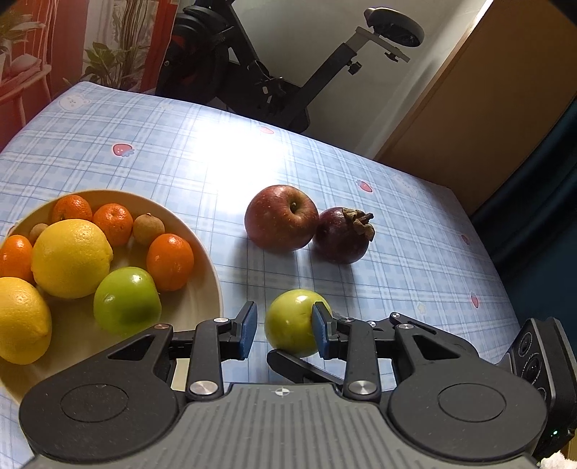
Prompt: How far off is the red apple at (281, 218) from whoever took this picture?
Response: about 8.8 in

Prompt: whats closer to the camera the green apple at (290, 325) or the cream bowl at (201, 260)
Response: the green apple

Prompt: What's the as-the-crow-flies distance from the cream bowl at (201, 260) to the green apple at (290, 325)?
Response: about 3.5 in

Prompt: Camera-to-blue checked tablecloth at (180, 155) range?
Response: about 11.6 in

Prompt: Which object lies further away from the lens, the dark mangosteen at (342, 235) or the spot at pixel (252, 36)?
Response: the spot at pixel (252, 36)

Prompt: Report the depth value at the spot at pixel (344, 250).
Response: about 10.2 in

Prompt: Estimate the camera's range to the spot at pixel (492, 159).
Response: about 20.3 in

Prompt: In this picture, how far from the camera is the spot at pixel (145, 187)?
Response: about 9.8 in

